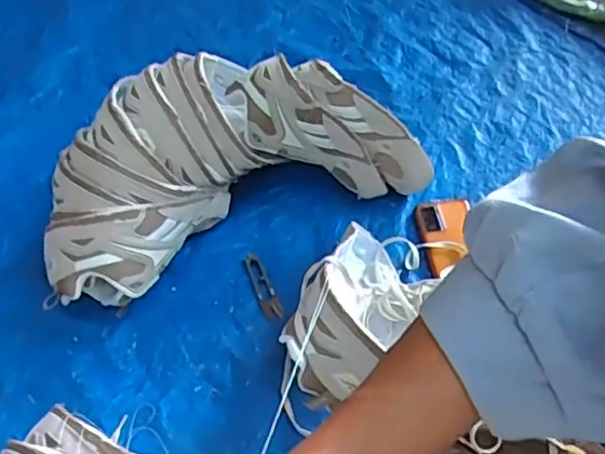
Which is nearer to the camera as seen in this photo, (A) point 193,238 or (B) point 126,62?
(A) point 193,238

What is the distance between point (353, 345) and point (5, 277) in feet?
1.571

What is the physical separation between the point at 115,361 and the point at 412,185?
17.22 inches

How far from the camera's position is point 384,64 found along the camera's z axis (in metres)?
1.047

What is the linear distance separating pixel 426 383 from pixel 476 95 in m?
0.835

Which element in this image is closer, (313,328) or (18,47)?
(313,328)

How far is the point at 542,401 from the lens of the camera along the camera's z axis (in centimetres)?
27.2

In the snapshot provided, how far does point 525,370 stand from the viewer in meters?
0.265

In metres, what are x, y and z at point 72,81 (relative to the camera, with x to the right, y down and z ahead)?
(-0.377, -0.239, 1.066)

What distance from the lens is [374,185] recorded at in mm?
863

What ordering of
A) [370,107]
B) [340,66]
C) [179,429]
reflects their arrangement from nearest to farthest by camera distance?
[179,429]
[370,107]
[340,66]

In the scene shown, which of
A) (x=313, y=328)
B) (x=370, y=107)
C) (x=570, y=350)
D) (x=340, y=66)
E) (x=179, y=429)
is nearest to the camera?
(x=570, y=350)

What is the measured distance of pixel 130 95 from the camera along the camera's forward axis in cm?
76.9

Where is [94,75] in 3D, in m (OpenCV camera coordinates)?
(-0.344, -0.251, 1.074)

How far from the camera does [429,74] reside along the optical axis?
1.037m

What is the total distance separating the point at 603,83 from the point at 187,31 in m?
0.688

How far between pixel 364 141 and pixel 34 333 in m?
0.470

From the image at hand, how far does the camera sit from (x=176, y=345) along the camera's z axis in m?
0.778

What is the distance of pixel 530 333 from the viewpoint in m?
0.261

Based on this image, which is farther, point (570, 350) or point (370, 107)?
point (370, 107)

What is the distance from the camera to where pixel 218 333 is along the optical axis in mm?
784

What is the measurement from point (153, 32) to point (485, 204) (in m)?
0.972

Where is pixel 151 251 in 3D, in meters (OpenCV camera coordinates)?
(-0.174, 0.028, 0.751)
